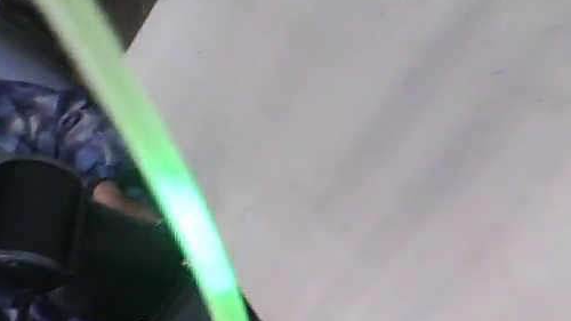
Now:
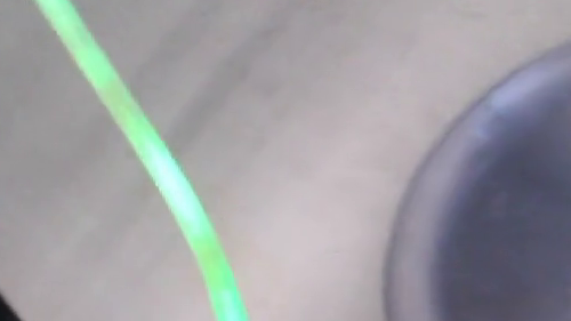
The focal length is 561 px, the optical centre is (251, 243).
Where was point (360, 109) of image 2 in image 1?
out of view
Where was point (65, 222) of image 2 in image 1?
[317, 257]
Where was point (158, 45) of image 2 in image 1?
[420, 61]
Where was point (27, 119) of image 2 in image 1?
[284, 150]
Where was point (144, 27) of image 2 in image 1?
[405, 44]
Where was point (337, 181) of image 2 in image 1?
out of view
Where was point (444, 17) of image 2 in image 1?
out of view
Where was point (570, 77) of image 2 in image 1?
out of view
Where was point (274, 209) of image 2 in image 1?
out of view
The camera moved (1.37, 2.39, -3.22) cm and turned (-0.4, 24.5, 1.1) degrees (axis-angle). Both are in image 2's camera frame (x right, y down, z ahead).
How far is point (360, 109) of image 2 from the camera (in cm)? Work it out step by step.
In image 1: out of view, so can't triangulate
Depth by eye ≈ 35.4 cm
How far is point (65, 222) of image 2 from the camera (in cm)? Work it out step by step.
In image 1: (317, 257)
Lens distortion: small
Corrected for the turn = (317, 257) rotated by (0.4, -24.5, -1.1) degrees = (71, 255)
Parallax in y = 255 - 222 = 33 px
Pixels from centre = 255 - 243 = 12 px
Depth = (focal length * move down - pixels from centre * move ahead) / parallax = (561 * 2.39 - 12 * (-3.22)) / 33 = (1340.79 - (-38.64)) / 33 = 1379.43 / 33 = 41.8 cm
